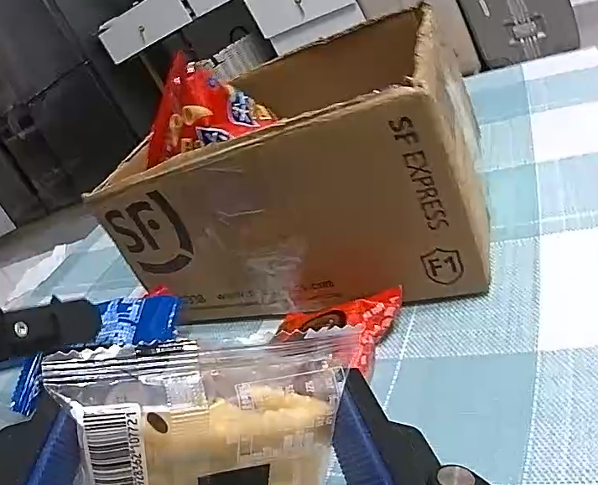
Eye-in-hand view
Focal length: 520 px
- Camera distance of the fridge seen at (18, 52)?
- Approximately 236.9 centimeters.
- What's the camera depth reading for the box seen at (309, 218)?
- It's 25.0 centimeters away.
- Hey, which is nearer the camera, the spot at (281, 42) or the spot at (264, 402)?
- the spot at (264, 402)
